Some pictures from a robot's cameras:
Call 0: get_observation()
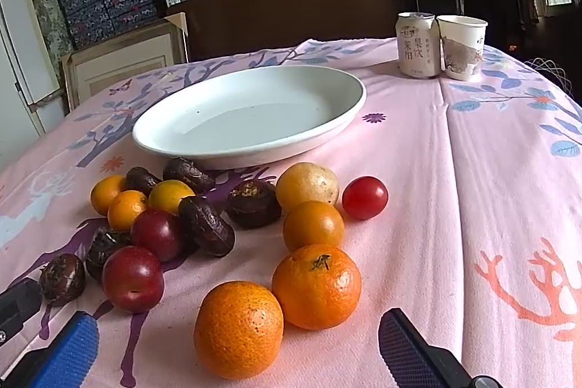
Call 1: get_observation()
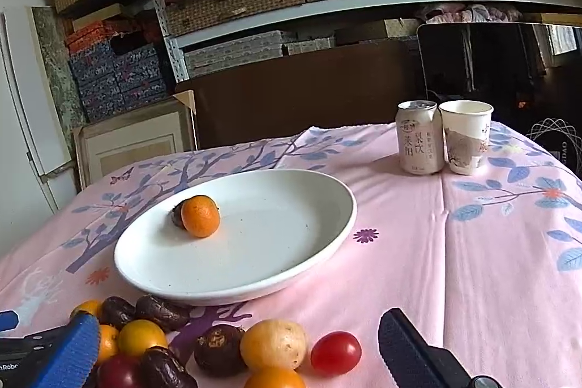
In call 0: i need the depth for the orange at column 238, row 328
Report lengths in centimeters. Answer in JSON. {"answer_cm": 13.9}
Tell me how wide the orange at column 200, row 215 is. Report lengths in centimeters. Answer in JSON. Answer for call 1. {"answer_cm": 4.1}
